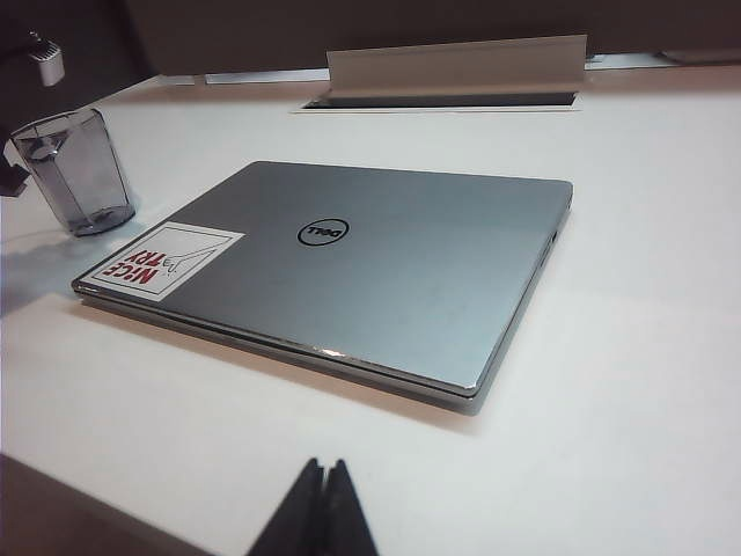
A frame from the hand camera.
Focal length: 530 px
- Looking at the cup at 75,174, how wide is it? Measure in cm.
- Approximately 7.6 centimeters.
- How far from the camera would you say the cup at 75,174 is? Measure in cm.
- Approximately 49.2 centimeters.
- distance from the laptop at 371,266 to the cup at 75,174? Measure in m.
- Approximately 0.321 meters.
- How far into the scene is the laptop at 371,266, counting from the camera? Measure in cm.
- Approximately 35.4 centimeters.
